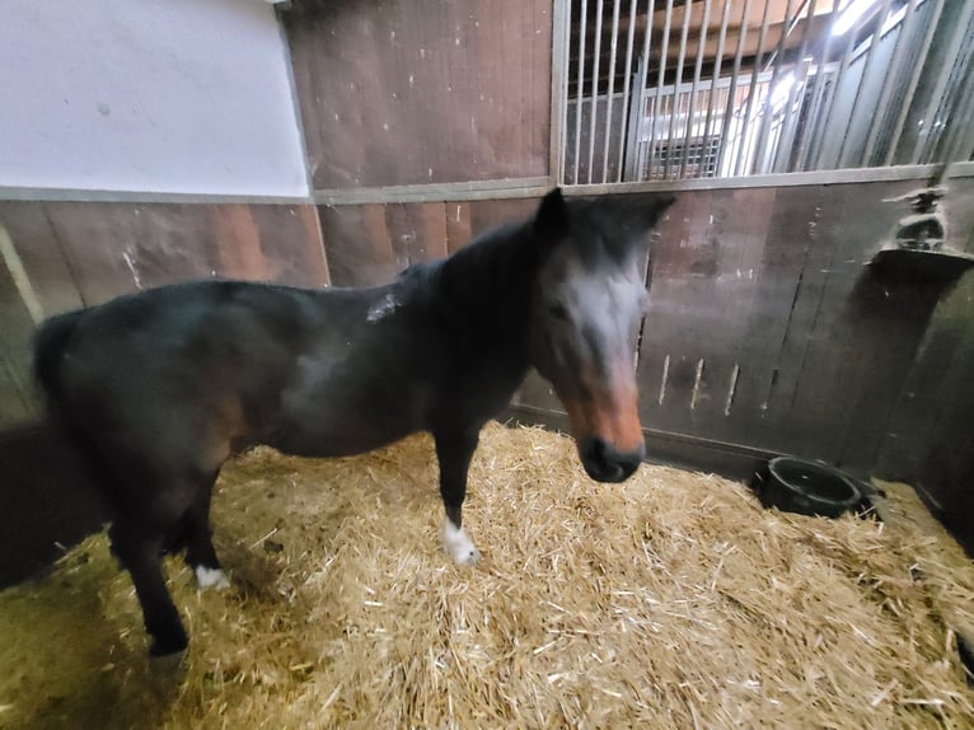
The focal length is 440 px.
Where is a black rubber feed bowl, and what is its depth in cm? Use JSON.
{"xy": [808, 488], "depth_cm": 174.9}
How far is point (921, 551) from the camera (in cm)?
141.2
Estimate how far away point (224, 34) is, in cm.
180.8
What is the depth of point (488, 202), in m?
1.930
